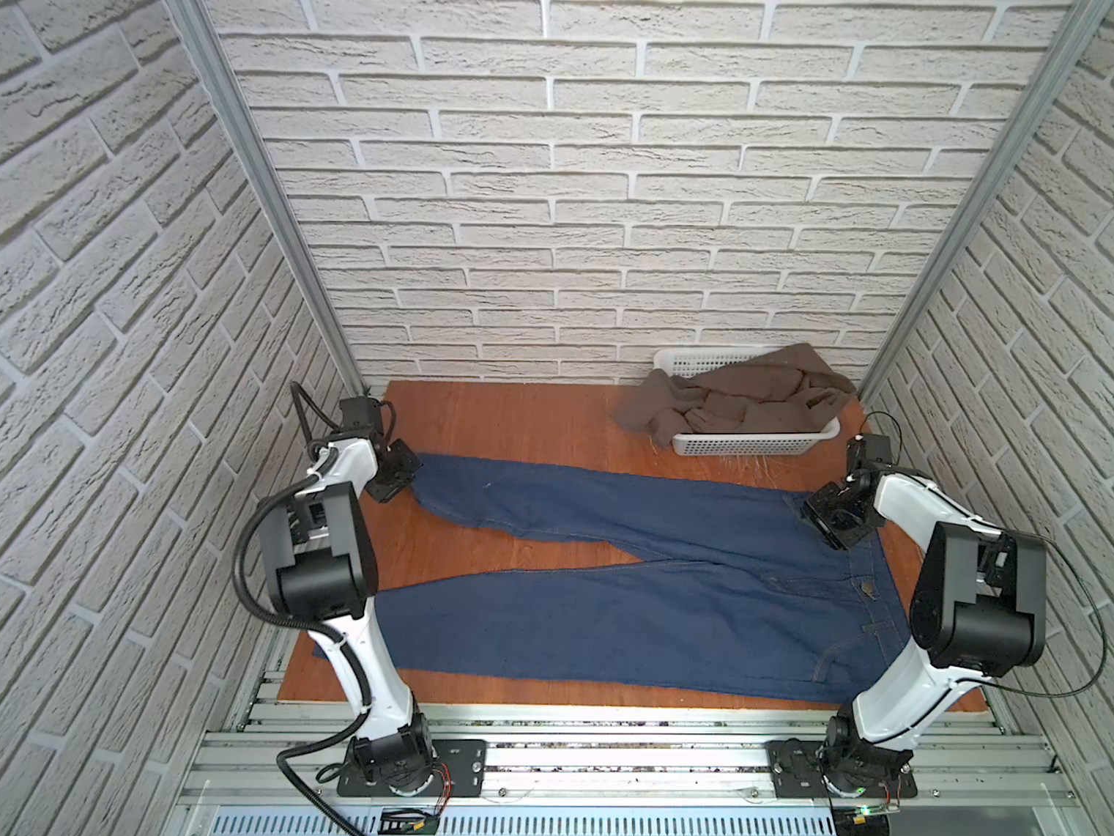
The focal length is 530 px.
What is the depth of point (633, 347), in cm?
119.6
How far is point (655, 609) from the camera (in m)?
0.905
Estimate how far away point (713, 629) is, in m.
0.882
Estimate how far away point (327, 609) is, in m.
0.569
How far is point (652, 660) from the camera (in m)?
0.858
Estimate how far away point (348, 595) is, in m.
0.541
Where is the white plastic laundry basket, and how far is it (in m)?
(680, 364), 1.209 m
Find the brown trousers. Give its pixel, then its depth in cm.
(714, 399), 117.8 cm
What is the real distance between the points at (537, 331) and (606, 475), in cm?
34.9
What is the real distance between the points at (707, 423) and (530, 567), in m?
0.455
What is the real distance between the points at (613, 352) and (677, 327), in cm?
15.3
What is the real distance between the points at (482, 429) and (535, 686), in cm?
55.4
